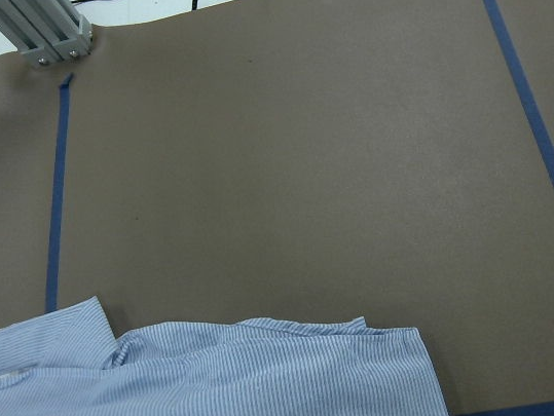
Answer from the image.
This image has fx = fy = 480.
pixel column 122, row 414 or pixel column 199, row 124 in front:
pixel column 122, row 414
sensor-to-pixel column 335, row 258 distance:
35 cm
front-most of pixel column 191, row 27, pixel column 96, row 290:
pixel column 96, row 290
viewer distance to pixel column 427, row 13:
42 cm
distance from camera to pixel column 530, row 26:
39 cm
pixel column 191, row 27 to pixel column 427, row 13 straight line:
22 cm
